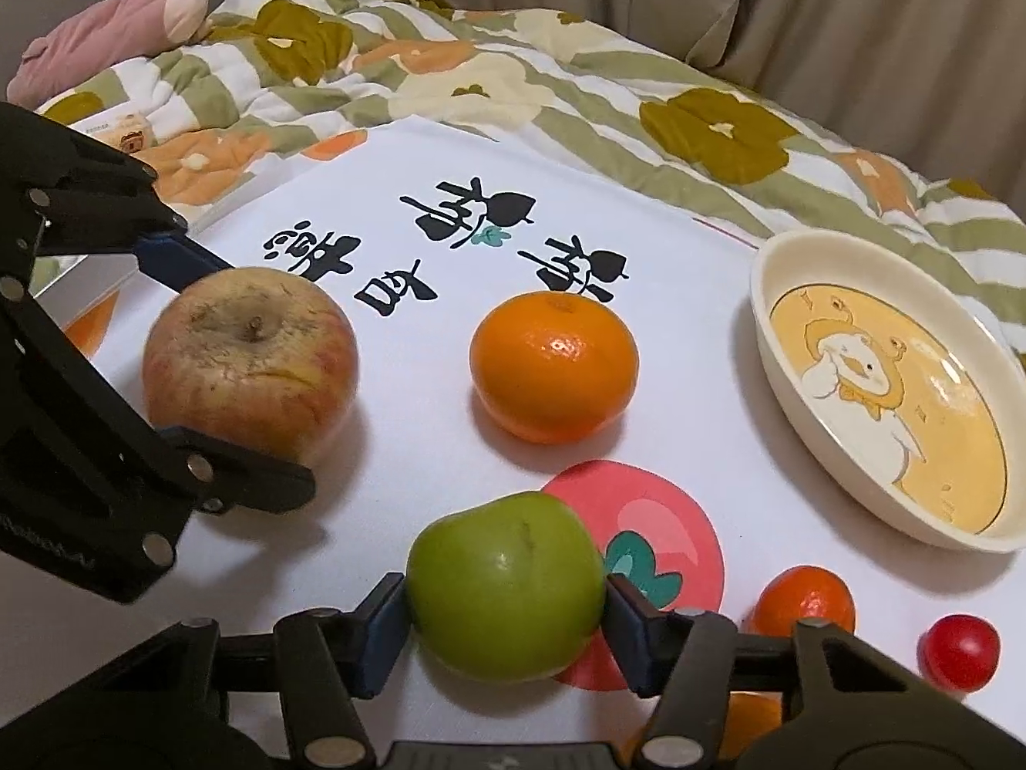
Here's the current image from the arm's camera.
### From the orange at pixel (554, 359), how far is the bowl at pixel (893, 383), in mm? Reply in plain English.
195 mm or so.

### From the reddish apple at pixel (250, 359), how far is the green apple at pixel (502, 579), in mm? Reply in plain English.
89 mm or so.

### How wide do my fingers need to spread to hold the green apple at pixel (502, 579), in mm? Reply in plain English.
It's about 46 mm across.

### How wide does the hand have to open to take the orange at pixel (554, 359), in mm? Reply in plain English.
Close to 57 mm.

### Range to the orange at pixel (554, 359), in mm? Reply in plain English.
Close to 182 mm.

